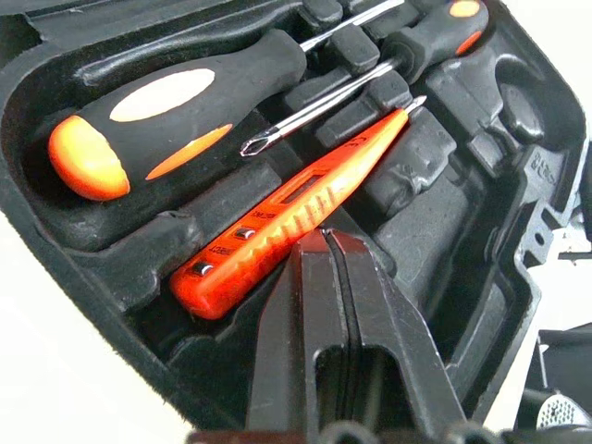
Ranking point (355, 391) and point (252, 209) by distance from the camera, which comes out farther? point (252, 209)
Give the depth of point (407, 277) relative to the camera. ~125 millimeters
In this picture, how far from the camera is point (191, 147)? ~99 millimeters
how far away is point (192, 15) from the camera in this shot ~108 millimeters
